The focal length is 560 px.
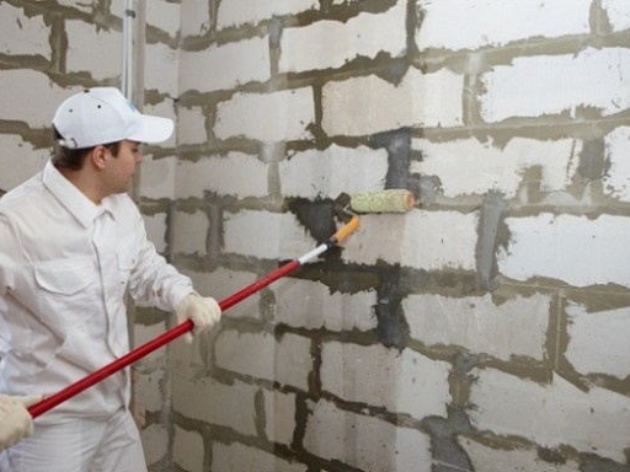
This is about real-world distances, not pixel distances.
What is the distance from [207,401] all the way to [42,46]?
60.1 inches

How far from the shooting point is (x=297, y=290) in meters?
2.04

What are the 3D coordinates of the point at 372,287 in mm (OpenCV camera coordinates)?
(189, 170, 1855)

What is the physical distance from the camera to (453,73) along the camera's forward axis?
1677 mm

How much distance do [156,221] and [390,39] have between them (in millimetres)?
1243

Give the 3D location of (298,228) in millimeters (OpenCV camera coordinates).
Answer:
(-61, -29, 2028)

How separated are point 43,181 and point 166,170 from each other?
911 millimetres

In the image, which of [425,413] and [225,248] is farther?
[225,248]

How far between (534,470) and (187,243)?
156cm

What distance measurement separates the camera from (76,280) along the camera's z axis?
4.80ft

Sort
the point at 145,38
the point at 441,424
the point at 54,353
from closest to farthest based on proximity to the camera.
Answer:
the point at 54,353, the point at 441,424, the point at 145,38

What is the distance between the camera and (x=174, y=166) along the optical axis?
2.43 metres

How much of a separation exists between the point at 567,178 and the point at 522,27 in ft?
1.44

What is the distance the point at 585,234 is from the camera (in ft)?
4.88

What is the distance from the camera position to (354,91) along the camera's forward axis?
1.89 metres

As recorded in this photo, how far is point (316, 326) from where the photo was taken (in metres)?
1.99

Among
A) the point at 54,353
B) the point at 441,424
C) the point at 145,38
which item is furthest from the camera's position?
the point at 145,38

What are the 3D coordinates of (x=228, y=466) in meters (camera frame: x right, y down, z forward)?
(-0.36, 0.94, 2.26)

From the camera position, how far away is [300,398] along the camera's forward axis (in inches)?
80.4

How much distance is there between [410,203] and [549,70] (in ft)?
1.73

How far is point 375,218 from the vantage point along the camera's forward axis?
1834 millimetres

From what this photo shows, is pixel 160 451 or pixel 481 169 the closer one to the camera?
pixel 481 169

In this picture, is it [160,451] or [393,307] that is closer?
[393,307]
